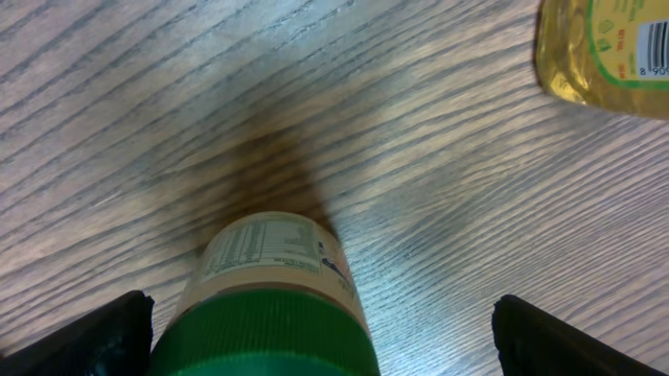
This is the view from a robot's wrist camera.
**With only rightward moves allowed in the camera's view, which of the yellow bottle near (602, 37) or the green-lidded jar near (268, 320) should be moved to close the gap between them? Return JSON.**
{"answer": "the green-lidded jar"}

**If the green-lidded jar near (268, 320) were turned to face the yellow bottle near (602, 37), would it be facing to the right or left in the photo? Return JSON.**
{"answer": "right"}

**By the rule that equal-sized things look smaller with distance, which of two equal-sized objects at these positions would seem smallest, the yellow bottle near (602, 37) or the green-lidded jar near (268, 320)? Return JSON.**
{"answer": "the yellow bottle"}

